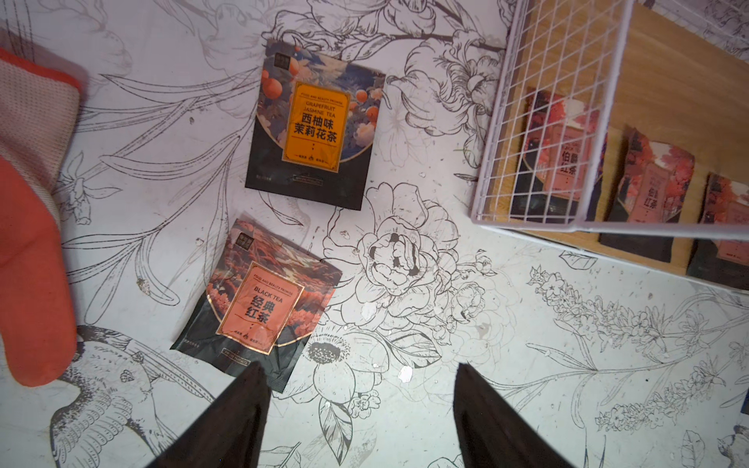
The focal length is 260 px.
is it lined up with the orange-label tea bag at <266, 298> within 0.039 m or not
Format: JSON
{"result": false}
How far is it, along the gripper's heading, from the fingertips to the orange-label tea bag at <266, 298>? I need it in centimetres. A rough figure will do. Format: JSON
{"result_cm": 7}
